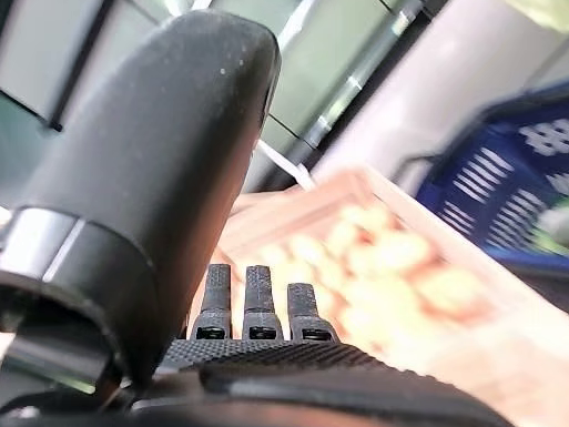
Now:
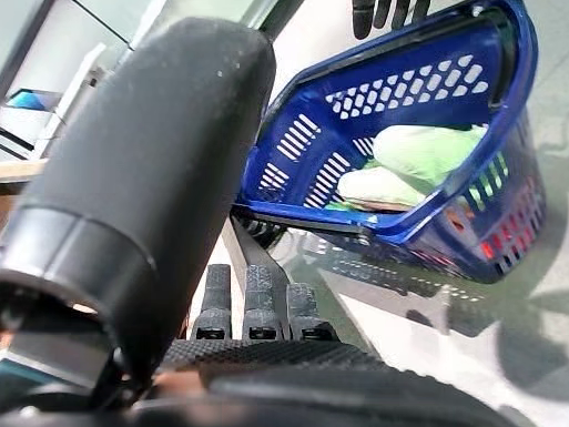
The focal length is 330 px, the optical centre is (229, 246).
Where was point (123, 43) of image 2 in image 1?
hidden
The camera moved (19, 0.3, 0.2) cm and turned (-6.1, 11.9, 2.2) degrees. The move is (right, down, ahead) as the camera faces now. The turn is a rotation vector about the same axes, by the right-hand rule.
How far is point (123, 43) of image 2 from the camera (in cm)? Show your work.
Match in image 1: hidden, so can't triangulate
Estimated depth ≈ 168.0 cm
